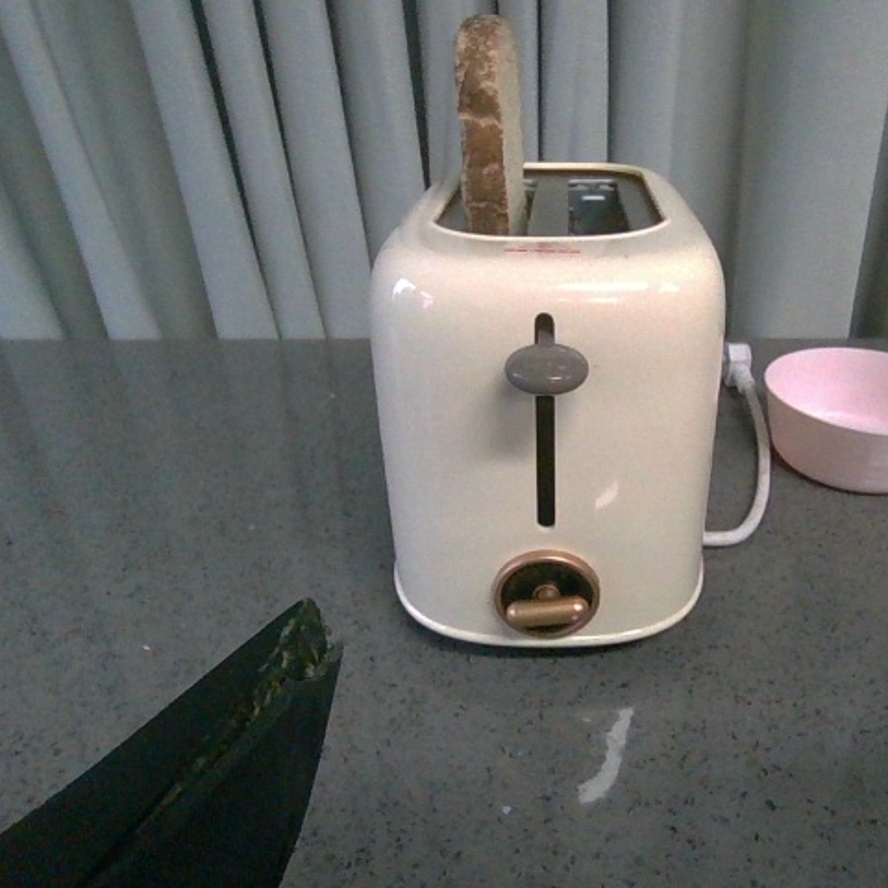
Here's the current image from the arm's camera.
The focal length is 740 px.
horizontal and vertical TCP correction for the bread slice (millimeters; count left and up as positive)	(34, 63)
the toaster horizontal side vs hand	left
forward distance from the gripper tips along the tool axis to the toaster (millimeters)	118
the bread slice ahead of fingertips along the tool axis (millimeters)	237
